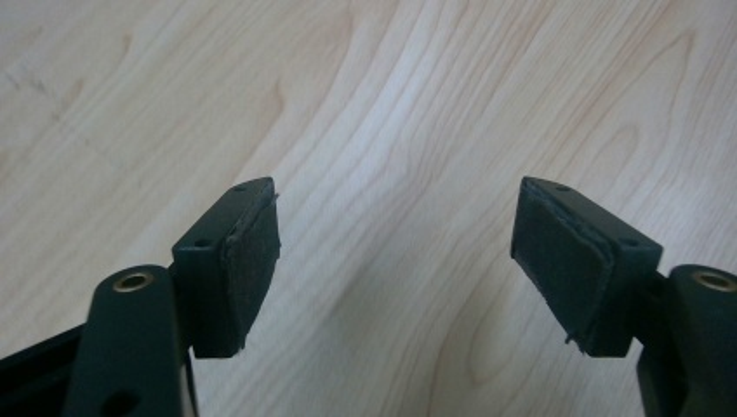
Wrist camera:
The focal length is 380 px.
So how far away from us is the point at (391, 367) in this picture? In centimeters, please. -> 11.5
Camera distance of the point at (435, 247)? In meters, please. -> 0.128
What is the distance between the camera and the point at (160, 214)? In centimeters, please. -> 15.0
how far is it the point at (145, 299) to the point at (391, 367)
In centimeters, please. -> 7.6
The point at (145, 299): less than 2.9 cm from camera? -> no
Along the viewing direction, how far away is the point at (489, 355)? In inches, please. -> 4.4
